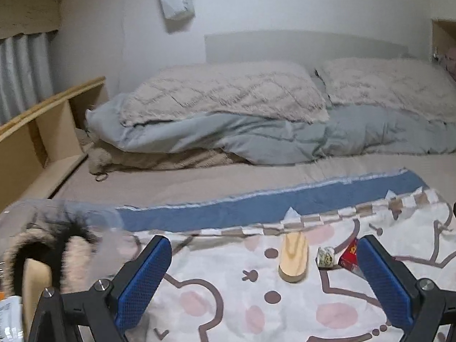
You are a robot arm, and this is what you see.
- I'm about to grab the oval pale wooden board @ column 293, row 264. How wide is it?
Options: 6.5 cm | 4.6 cm
- 4.6 cm
- Which of the patterned sheet @ column 228, row 328 and the grey quilt @ column 353, row 129 is at the front, depth-wise?
Options: the patterned sheet | the grey quilt
- the patterned sheet
